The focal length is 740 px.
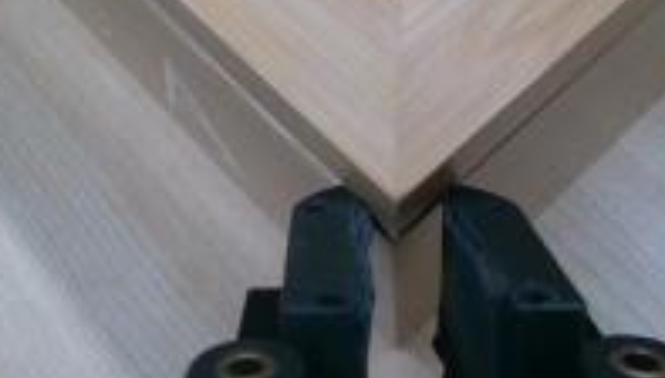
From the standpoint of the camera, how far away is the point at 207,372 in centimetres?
6.6

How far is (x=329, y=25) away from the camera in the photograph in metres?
0.100

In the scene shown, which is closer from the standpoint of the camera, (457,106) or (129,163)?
(457,106)

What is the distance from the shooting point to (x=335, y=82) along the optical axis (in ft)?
0.317

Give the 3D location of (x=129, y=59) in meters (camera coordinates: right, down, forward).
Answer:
(-0.050, -0.032, 0.183)

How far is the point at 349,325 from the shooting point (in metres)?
0.070

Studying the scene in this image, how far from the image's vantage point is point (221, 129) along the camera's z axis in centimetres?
14.4

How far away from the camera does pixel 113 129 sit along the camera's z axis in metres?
0.198

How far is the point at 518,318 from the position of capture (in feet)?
0.229

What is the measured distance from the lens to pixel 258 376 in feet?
0.220

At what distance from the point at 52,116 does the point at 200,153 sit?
0.044 meters

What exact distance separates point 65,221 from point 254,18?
0.108 m

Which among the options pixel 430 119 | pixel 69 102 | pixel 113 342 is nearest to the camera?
pixel 430 119

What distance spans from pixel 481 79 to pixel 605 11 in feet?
0.065

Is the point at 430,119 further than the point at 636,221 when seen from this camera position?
No

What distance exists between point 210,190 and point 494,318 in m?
0.125

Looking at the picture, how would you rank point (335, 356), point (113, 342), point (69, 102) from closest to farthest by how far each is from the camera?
point (335, 356) → point (113, 342) → point (69, 102)

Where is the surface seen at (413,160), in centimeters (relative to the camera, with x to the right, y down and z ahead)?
(1.0, -0.4, 9.2)

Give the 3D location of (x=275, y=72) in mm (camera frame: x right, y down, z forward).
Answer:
(-8, -16, 98)

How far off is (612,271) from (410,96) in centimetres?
10.1

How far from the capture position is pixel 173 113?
0.616 feet

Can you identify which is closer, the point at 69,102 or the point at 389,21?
the point at 389,21
